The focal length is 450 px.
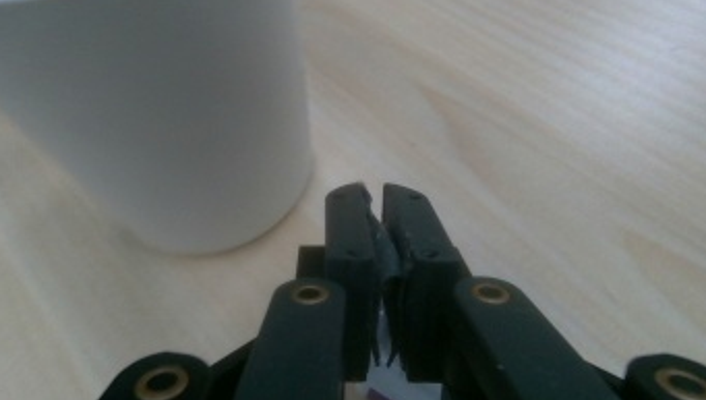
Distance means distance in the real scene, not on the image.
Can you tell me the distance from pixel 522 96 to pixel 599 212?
5.2 cm

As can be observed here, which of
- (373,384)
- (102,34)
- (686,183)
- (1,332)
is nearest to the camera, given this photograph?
(102,34)

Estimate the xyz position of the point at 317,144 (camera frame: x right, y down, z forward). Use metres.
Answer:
(-0.013, -0.021, 0.166)

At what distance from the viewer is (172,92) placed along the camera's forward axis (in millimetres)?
79

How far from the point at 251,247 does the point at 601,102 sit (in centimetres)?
14.0

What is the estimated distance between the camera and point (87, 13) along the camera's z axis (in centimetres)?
6.2

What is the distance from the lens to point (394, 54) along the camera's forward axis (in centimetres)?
18.7

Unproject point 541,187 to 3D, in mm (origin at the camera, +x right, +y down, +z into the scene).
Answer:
(64, -4, 156)

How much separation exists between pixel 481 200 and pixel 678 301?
0.205 feet

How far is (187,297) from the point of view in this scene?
13.8 cm

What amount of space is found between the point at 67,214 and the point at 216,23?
11.6 cm

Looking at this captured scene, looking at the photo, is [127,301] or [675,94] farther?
[675,94]

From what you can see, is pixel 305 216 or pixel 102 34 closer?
pixel 102 34

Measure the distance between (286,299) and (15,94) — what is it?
5.8cm

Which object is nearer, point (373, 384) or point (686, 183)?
point (373, 384)

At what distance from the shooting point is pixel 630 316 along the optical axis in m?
0.135

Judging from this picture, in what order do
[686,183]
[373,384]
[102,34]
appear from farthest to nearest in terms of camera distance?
[686,183]
[373,384]
[102,34]

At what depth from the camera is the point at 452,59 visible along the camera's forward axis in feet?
0.608

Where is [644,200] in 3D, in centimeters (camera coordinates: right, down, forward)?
(9.6, 0.0, 15.3)

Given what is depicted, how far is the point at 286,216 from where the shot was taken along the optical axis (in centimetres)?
15.1

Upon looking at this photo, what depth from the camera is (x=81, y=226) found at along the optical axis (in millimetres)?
150

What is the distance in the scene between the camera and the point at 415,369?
8.0cm

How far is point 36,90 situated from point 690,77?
21.4cm
